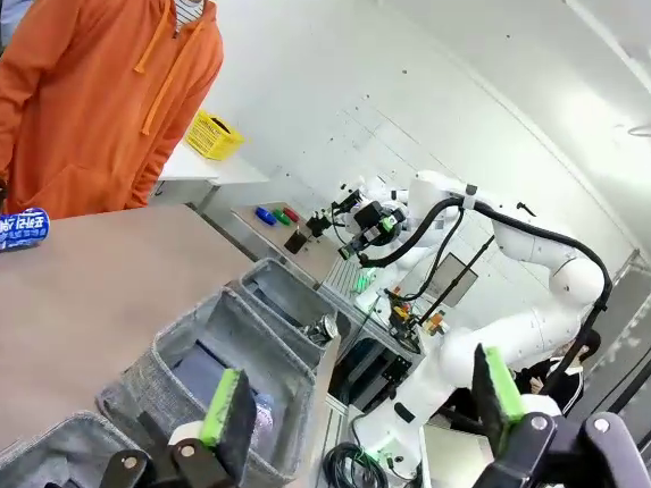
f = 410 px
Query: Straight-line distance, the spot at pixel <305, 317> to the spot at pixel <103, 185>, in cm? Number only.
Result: 57
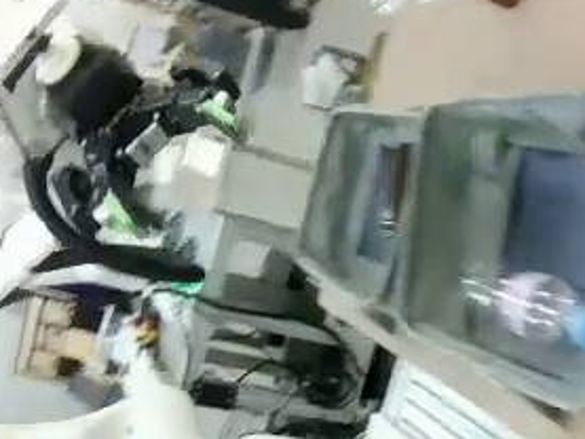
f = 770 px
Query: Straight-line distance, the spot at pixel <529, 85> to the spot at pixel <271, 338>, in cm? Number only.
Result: 217
